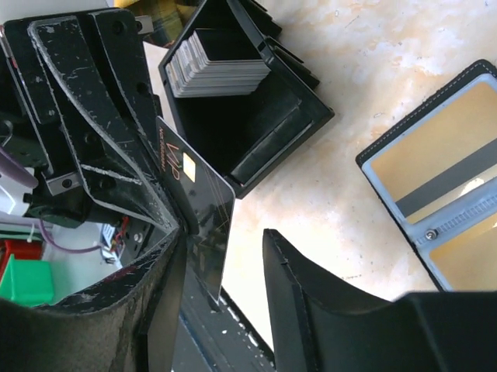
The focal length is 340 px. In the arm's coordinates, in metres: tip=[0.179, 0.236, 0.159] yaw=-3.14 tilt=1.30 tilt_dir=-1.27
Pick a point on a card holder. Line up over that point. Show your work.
Card holder: at (461, 166)
Where the gripper would land: (225, 234)
Offset right in the image ~ 0.069 m
Offset up in the image ~ 0.051 m
Image right, in the arm's axes = (cos(yaw), sin(yaw)) = (cos(-3.14), sin(-3.14)) = (-1.000, -0.002)
Image up, in the arm's axes = (-sin(yaw), cos(yaw)) = (0.002, -1.000)
Move = offset right * image right + offset up * image up = 0.069 * (-1.000, -0.002) + 0.051 * (0.002, -1.000) = (-0.069, -0.051) m
Goal = tip + move = (0.179, 0.236) + (-0.069, -0.051) = (0.110, 0.185) m
Distance to move = sqrt((-0.069)**2 + (-0.051)**2) = 0.086 m
Lined up to begin with (within 0.02 m)? 0.086 >= 0.02, so no
